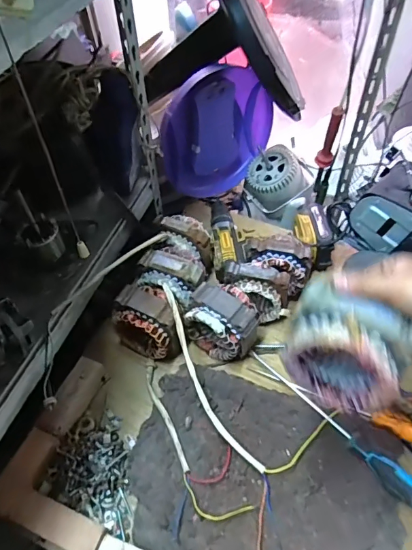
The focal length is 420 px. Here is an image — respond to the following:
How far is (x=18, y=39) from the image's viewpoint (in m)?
0.427

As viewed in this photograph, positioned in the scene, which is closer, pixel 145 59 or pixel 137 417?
pixel 137 417

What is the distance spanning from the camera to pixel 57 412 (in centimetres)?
60.2

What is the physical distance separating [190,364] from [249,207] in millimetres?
540

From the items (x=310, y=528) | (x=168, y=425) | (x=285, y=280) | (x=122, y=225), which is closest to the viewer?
(x=310, y=528)

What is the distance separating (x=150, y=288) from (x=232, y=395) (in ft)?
0.672

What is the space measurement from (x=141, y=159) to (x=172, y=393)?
0.441 meters

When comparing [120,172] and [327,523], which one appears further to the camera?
[120,172]

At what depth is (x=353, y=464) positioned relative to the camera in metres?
0.562

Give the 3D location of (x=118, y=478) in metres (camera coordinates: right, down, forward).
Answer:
(-0.116, 0.271, 0.564)

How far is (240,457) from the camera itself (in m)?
0.570

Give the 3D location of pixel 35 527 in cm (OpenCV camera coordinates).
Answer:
(-20.8, 30.8, 51.7)

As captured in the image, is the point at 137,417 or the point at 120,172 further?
the point at 120,172

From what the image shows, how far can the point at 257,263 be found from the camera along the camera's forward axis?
69.5 centimetres

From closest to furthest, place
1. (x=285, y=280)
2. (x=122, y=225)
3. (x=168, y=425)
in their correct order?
1. (x=168, y=425)
2. (x=285, y=280)
3. (x=122, y=225)

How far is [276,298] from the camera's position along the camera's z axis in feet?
2.186

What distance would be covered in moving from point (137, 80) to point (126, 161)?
128 millimetres

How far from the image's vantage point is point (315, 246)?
0.746m

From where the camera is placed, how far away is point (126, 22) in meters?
0.616

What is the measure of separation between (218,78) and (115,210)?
31.4cm

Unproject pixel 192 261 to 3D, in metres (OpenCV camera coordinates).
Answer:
(-0.023, -0.022, 0.687)

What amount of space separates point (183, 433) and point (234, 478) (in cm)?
8.9

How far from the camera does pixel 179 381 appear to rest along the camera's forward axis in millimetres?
633
